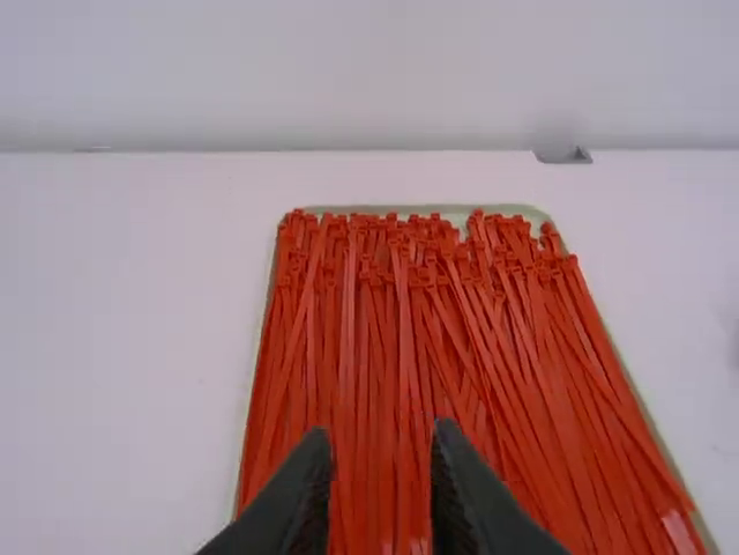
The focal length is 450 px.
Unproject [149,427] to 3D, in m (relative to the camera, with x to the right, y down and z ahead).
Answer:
(-0.145, 0.092, 0.283)

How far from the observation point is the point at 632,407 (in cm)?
29.9

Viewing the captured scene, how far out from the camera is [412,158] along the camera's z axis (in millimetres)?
525

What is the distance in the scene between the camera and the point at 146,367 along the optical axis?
1.030 feet

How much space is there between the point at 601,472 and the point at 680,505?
0.144 feet

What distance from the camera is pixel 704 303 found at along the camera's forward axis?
377 mm

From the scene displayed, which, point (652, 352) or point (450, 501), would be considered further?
point (652, 352)

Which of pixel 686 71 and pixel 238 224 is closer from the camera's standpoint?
pixel 238 224

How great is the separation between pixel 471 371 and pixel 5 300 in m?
0.364

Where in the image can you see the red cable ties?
(428, 347)

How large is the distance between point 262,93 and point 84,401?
1.208 ft

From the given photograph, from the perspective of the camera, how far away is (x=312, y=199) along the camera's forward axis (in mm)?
463

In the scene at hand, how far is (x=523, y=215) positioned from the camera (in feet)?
1.458

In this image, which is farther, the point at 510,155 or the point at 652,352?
the point at 510,155

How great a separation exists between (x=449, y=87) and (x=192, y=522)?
1.573ft

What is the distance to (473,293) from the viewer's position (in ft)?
1.172

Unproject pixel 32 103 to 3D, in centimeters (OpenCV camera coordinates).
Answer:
(-38.9, -20.0, 50.1)

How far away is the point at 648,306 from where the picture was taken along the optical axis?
0.372 m
